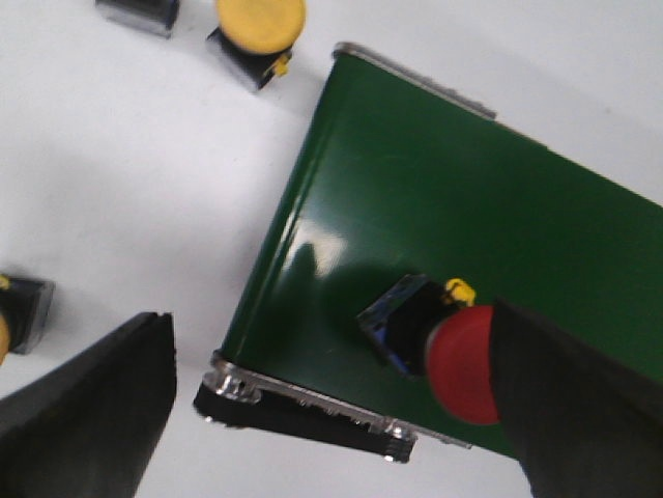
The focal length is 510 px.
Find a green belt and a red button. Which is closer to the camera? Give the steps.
Green belt: at (456, 198), depth ≈ 24.0 cm
Red button: at (456, 348), depth ≈ 15.9 cm
Comparison: 15.9 < 24.0
Closer: red button
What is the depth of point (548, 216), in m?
0.252
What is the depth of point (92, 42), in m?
0.269
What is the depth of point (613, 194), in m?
0.260
